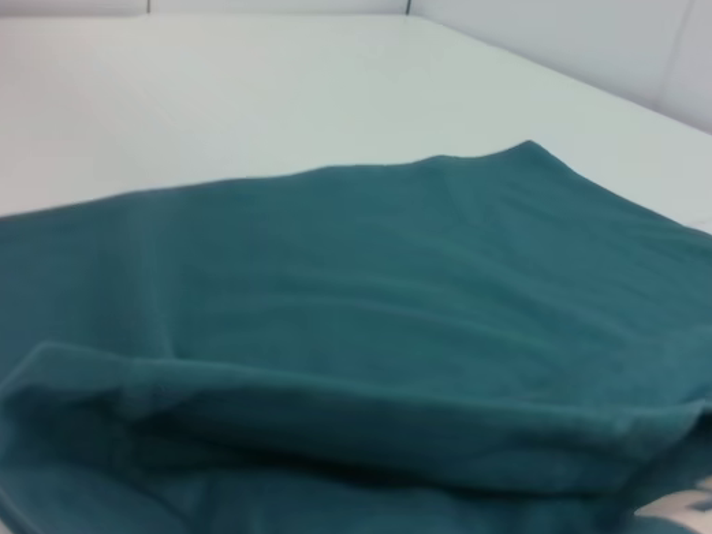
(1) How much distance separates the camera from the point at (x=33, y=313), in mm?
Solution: 384
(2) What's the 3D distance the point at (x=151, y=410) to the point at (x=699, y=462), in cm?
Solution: 22.6
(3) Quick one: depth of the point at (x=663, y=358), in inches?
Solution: 17.2
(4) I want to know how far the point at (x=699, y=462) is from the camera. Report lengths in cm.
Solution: 35.1
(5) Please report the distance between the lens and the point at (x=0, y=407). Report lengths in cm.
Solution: 29.7
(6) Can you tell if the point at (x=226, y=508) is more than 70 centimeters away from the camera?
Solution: no
